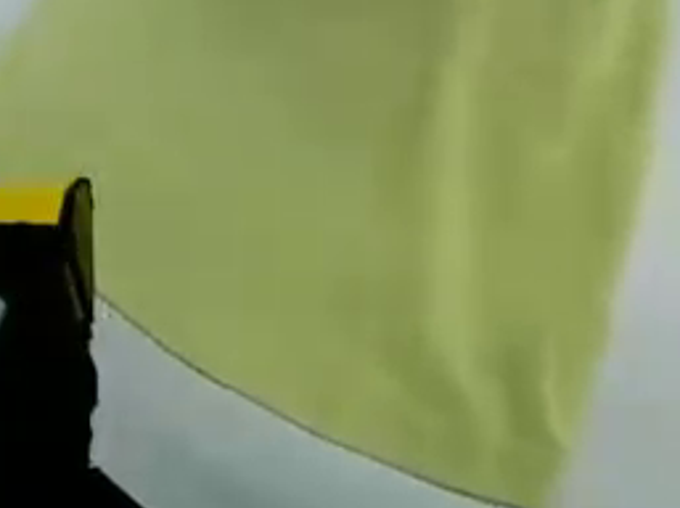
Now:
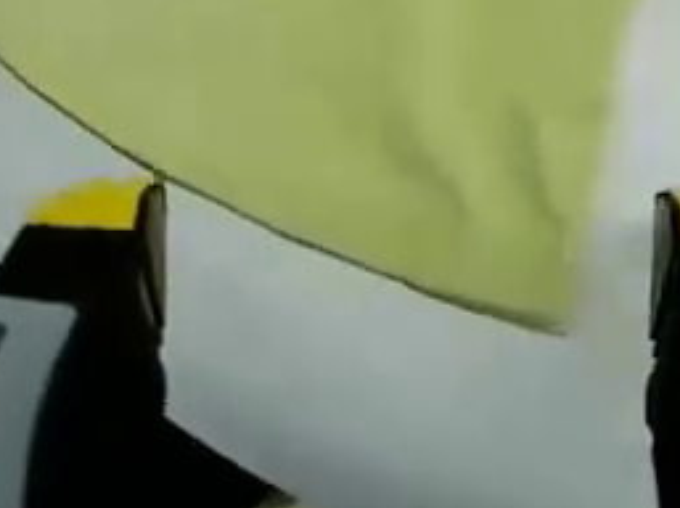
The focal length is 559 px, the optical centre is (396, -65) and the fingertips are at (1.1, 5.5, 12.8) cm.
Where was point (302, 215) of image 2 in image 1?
[315, 412]
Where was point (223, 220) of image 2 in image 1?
[242, 410]
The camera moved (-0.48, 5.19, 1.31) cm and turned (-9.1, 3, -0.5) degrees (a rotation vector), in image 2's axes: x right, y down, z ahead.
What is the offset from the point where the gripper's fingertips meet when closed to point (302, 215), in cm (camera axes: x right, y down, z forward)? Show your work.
In image 1: (315, 412)
Lens distortion: too large to triangulate
Depth by eye ≈ 13.3 cm
Right of the camera ≈ -2.5 cm
Down from the camera ≈ 7.4 cm
Offset = (right, down, depth) - fingertips = (-2.5, 7.4, 13.3) - (1.1, 5.5, 12.8) = (-3.6, 1.9, 0.5) cm
Between the fingers? no
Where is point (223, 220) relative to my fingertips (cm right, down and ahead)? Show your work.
In image 1: (242, 410)
Lens distortion: too large to triangulate
Depth by eye ≈ 13.5 cm
Right of the camera ≈ -4.8 cm
Down from the camera ≈ 7.9 cm
Offset = (right, down, depth) - fingertips = (-4.8, 7.9, 13.5) - (1.1, 5.5, 12.8) = (-5.9, 2.4, 0.7) cm
Between the fingers? no
